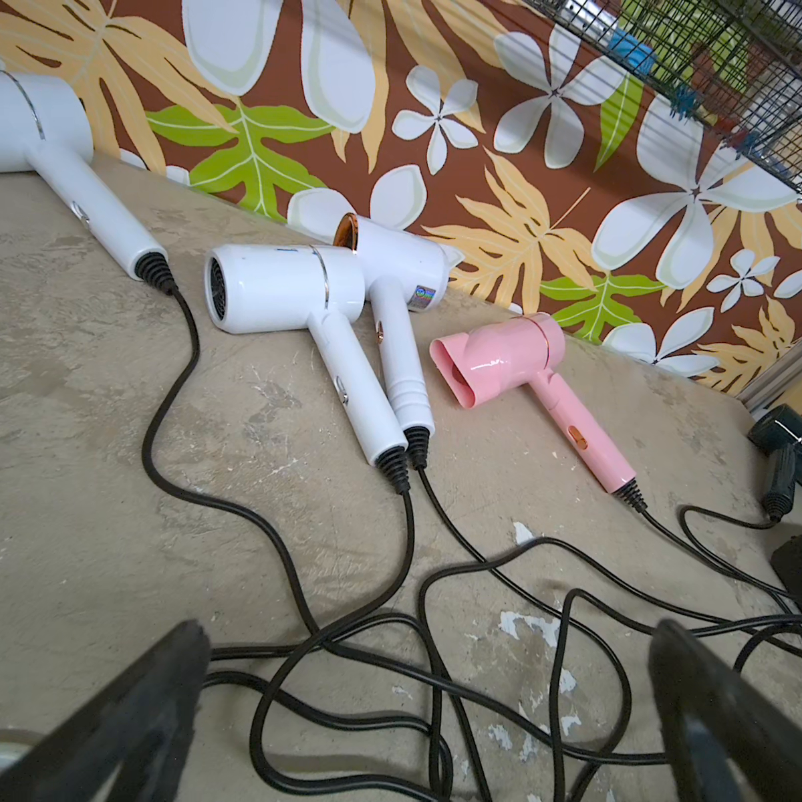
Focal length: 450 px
If I crop the image to keep only what lies left of the gripper, will the pink dryer at (x=504, y=354) still be in the crop? Answer: no
Should I advise someone starting from the pink dryer at (x=504, y=354) to search to the left in the image for the round-ended white dryer at (x=289, y=289)? Answer: yes
